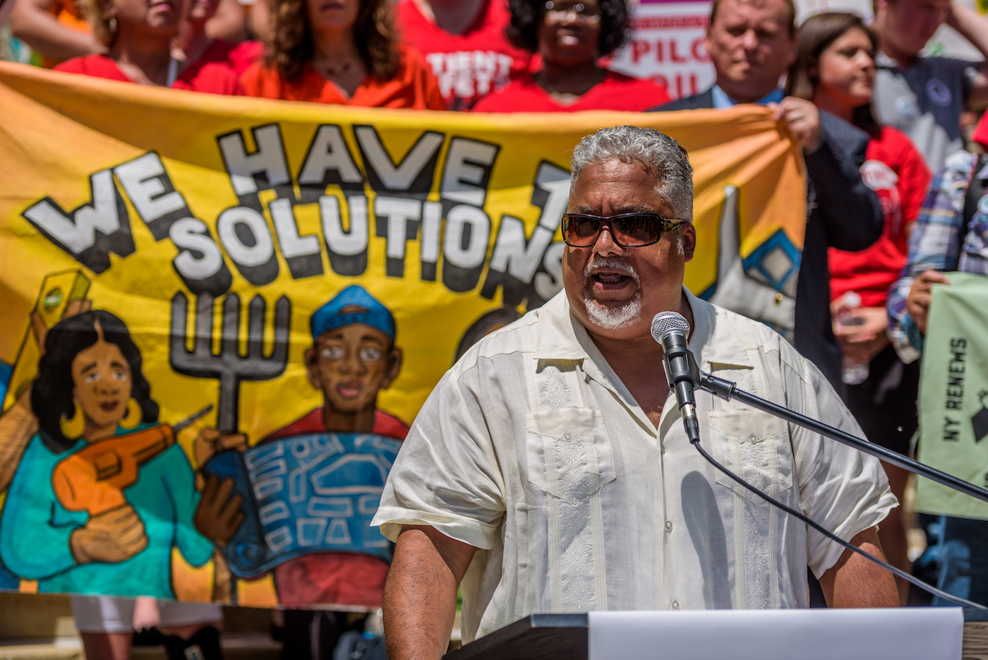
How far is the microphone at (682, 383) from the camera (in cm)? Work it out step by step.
Edges: (655, 315), (699, 440)
True size parallel to the image plane: about 25.1 cm
Size in pixels = sqrt((699 - 655)^2 + (440 - 315)^2) = 133 px
Focal length: about 1890 px
Distance from the camera = focal length * true size / size in pixels = 1890 * 25.1 / 133 = 356.7 cm
